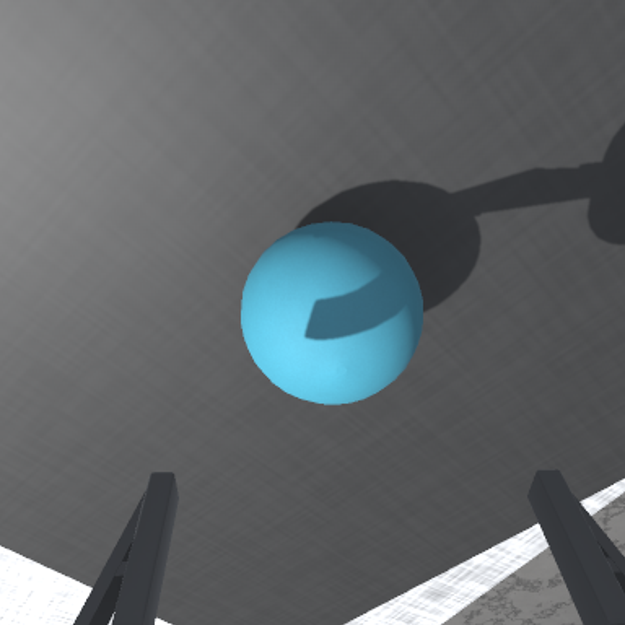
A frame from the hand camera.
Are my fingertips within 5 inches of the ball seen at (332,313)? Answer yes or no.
Yes.
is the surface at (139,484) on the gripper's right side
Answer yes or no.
No.
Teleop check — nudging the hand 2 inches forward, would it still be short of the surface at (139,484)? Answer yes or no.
Yes.
